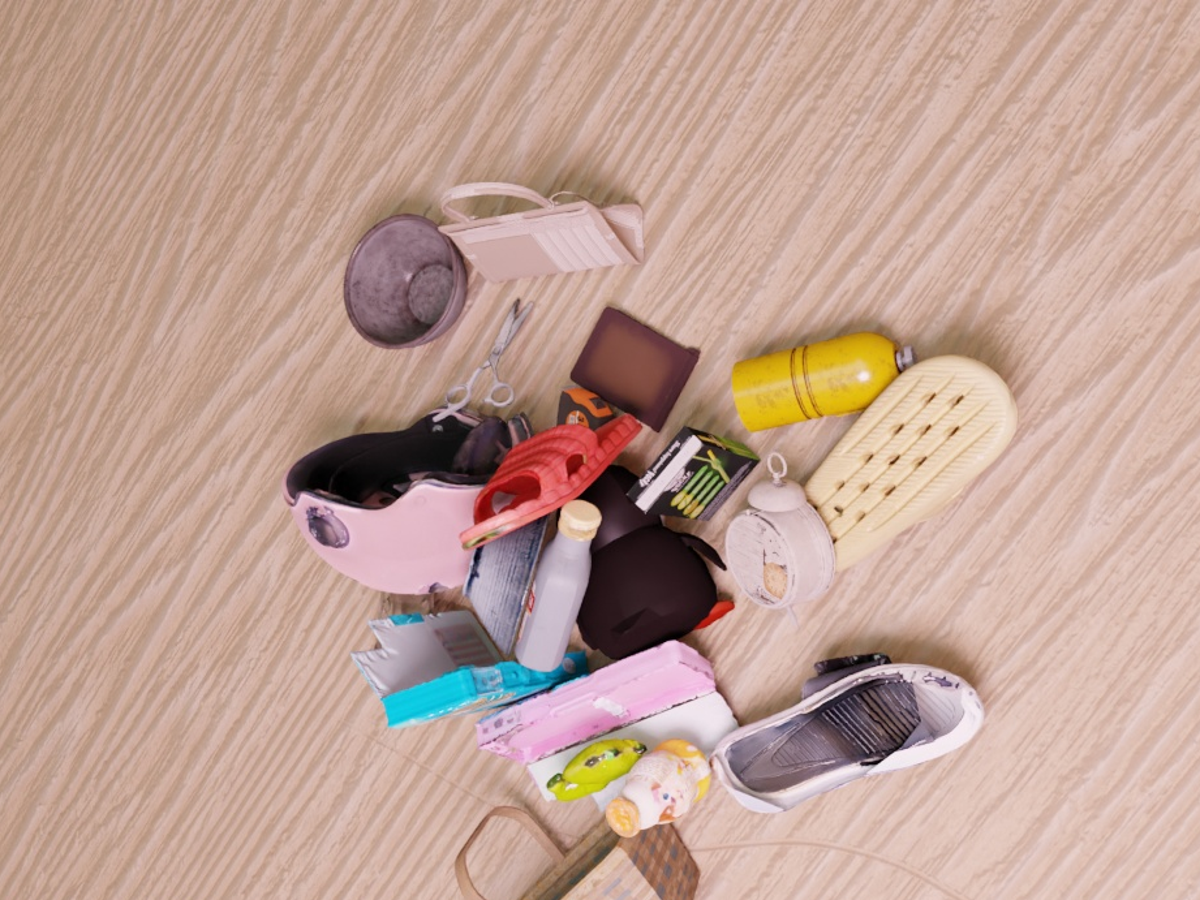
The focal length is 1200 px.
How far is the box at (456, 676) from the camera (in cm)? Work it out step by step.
Edges: (376, 694), (583, 652)
Actual size across the view ≈ 20.1 cm
Size in pixels = √((583 − 376)² + (694 − 652)²) = 211 px
Distance from the camera = focal length × actual size ÷ size in pixels = 1200 × 20.1 ÷ 211 = 114.3 cm
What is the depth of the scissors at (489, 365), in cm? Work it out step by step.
Edges: (528, 302), (438, 421)
Actual size across the view ≈ 15.4 cm
Size in pixels = √((528 − 438)² + (421 − 302)²) = 149 px
Distance from the camera = focal length × actual size ÷ size in pixels = 1200 × 15.4 ÷ 149 = 124.0 cm
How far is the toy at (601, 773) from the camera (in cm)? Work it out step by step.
Edges: (553, 796), (638, 741)
Actual size across the view ≈ 9.4 cm
Size in pixels = √((638 − 553)² + (796 − 741)²) = 101 px
Distance from the camera = focal length × actual size ÷ size in pixels = 1200 × 9.4 ÷ 101 = 111.7 cm
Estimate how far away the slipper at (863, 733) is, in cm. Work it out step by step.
Edges: (715, 778), (974, 688)
Actual size across the view ≈ 24.5 cm
Size in pixels = √((974 − 715)² + (778 − 688)²) = 274 px
Distance from the camera = focal length × actual size ÷ size in pixels = 1200 × 24.5 ÷ 274 = 107.3 cm
